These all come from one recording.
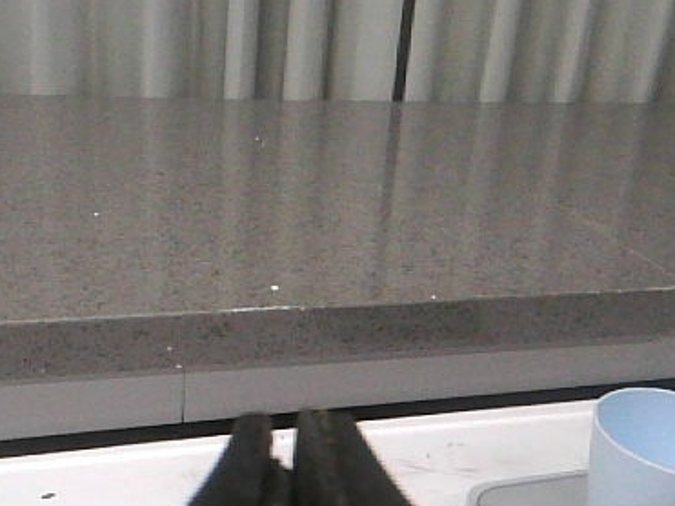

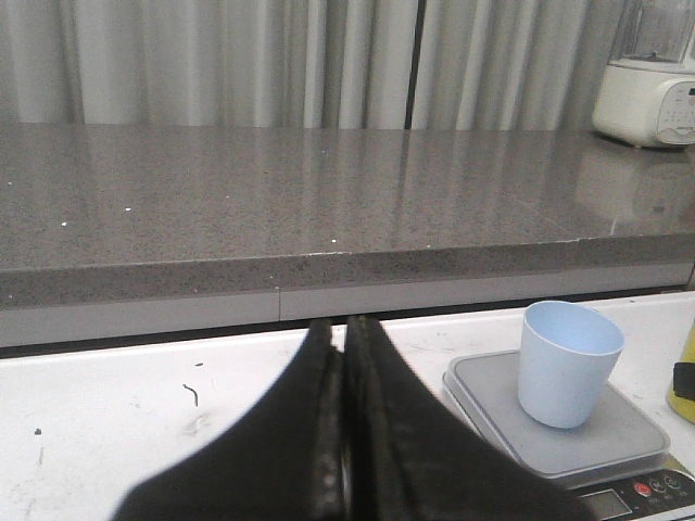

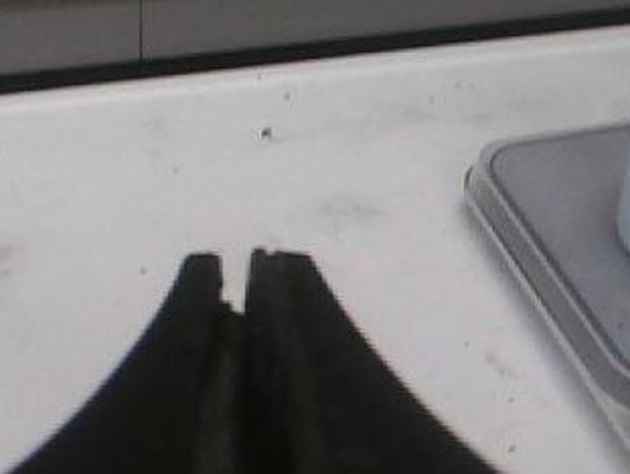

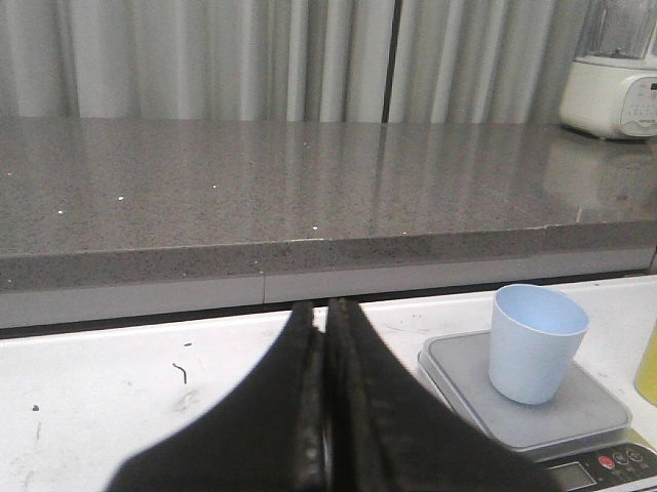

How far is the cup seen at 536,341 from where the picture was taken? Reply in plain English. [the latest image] Along the camera's viewing axis, the cup seen at 536,341 is 398mm out.
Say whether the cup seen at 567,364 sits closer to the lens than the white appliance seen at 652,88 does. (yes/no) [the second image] Yes
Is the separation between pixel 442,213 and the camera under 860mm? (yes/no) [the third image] Yes
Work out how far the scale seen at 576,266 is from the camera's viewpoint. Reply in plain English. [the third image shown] The estimated depth of the scale seen at 576,266 from the camera is 430mm.
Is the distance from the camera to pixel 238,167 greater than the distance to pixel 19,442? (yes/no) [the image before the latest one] Yes
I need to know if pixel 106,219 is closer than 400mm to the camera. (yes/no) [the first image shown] No
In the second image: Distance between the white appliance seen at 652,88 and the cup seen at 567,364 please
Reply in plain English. The straight-line distance between the white appliance seen at 652,88 and the cup seen at 567,364 is 970mm.
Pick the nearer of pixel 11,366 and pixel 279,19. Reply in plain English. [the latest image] Measured from the camera, the closer of pixel 11,366 and pixel 279,19 is pixel 11,366.
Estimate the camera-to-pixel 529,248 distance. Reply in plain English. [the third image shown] Along the camera's viewing axis, pixel 529,248 is 437mm out.
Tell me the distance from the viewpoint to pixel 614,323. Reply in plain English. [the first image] The distance between the lens and pixel 614,323 is 668mm.
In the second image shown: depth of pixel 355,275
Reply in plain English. The camera is separated from pixel 355,275 by 601mm.
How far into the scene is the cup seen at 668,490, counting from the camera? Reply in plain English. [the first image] The distance from the camera to the cup seen at 668,490 is 400mm.
